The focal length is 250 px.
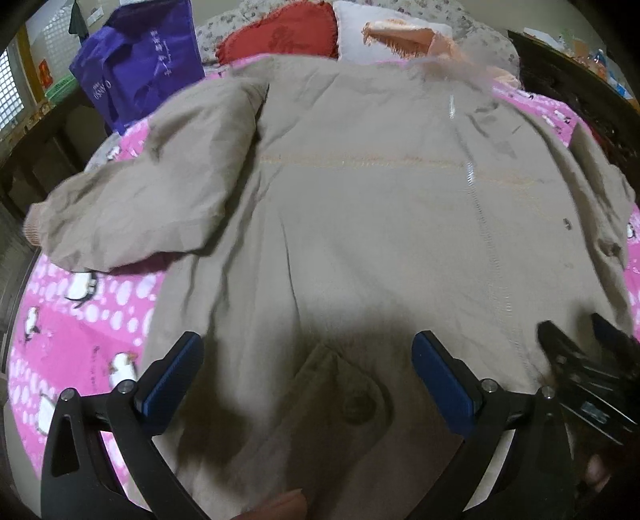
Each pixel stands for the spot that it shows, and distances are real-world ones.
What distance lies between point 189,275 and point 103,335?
0.333 feet

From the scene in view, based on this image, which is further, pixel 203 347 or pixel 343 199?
pixel 343 199

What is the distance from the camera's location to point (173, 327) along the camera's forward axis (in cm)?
12.6

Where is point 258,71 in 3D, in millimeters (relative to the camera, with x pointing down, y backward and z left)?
(-203, -201, 53)

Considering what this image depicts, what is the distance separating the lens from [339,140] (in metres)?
0.180

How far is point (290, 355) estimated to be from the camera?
120 mm

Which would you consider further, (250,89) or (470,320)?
(250,89)

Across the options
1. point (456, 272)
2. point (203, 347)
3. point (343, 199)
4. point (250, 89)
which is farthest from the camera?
point (250, 89)

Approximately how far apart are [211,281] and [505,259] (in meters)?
0.185

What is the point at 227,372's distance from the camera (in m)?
0.118

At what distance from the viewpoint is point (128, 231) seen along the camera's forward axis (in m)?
0.150

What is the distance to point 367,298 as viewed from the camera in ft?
0.414

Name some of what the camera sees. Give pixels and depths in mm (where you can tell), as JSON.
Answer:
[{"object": "red cushion", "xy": [279, 36]}, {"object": "large beige zip-up coat", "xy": [360, 223], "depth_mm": 146}, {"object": "pink penguin-print bedspread", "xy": [80, 312]}, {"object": "white pillow", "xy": [360, 36]}, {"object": "zipper", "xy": [487, 239], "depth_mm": 130}, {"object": "purple bag", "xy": [140, 60]}]

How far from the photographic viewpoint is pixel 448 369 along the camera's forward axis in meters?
0.072

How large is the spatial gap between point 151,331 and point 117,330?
5.0 cm

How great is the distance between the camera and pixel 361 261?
5.24 inches

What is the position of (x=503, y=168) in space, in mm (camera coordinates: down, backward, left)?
(-82, -153, -171)

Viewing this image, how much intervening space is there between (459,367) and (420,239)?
0.085m
